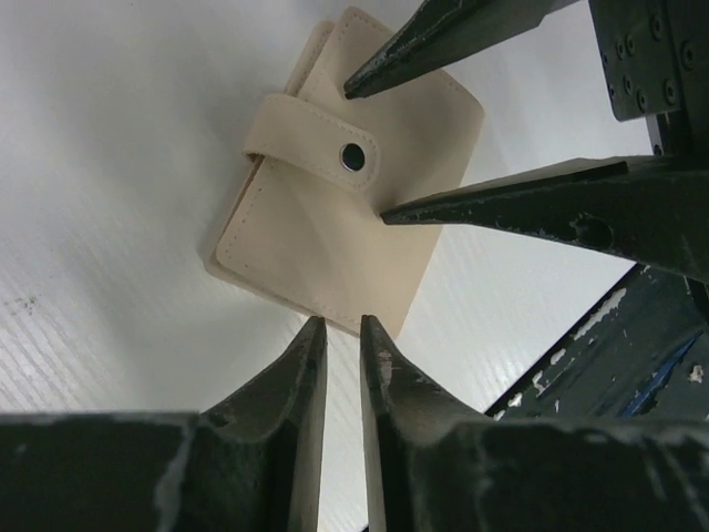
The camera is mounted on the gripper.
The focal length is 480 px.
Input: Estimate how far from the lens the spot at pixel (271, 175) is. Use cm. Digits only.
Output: 16.1
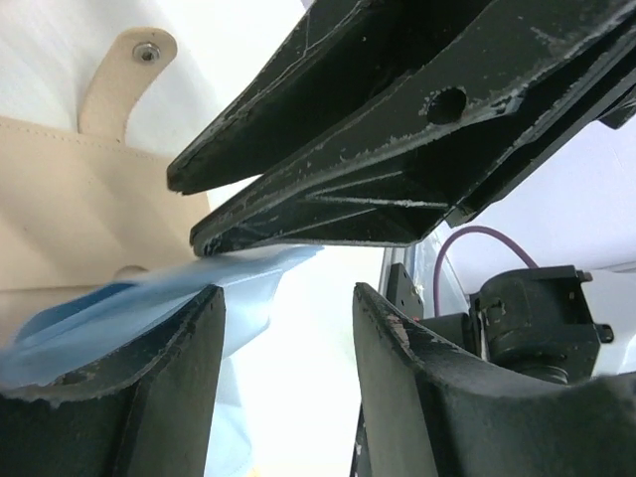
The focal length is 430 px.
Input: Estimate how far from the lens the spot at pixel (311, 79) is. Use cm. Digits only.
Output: 12.4
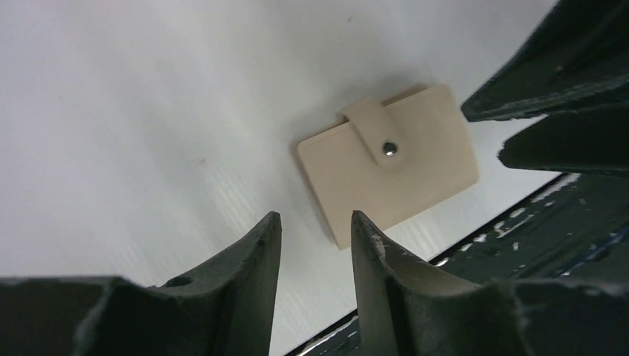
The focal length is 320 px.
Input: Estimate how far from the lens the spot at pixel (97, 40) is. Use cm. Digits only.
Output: 19.3
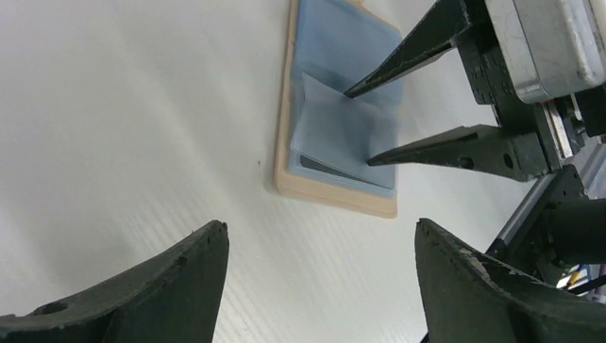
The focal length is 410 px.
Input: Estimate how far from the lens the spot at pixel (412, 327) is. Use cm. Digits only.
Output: 28.6
